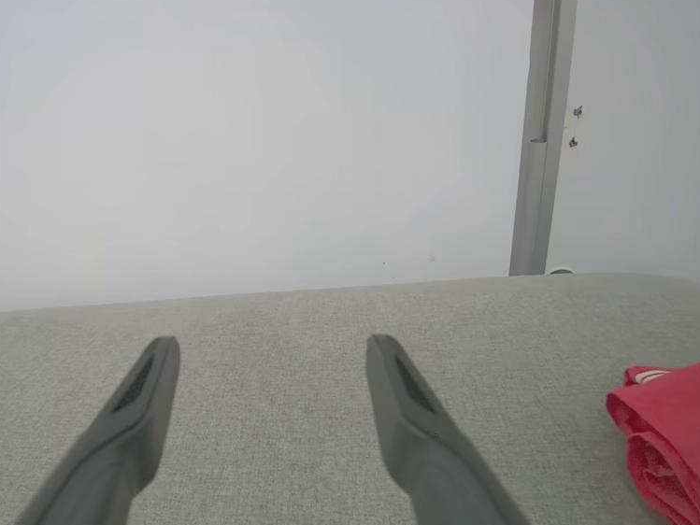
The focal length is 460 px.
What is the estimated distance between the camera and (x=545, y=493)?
25.6 cm

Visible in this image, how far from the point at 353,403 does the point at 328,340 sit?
3.16 inches

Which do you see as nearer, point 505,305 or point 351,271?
point 505,305

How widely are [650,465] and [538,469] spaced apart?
51 millimetres

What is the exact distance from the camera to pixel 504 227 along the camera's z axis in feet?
2.213

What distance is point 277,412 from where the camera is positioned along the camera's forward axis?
0.308 m

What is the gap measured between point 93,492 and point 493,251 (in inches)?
26.44

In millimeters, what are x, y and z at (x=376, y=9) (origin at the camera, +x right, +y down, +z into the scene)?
(29, -293, 549)

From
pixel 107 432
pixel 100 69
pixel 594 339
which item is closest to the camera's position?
pixel 107 432

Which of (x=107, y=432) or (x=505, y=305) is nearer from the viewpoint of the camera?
(x=107, y=432)

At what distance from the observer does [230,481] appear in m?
0.259

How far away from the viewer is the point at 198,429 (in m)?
0.296

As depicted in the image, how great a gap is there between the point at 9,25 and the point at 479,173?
62.2 centimetres

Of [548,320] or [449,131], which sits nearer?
[548,320]

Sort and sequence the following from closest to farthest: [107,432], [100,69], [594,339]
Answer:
[107,432] < [594,339] < [100,69]

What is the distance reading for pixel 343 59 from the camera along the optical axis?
568 millimetres

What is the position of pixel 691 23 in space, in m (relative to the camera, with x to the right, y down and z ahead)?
(0.391, -0.277, 0.597)

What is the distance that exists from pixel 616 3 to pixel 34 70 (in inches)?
27.63

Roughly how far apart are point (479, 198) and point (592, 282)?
8.17 inches

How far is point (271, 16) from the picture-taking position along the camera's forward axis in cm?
53.7

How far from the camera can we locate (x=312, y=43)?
0.557m

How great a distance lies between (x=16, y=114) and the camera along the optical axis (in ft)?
1.777

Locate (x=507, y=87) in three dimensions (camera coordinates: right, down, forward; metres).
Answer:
(0.187, -0.211, 0.598)
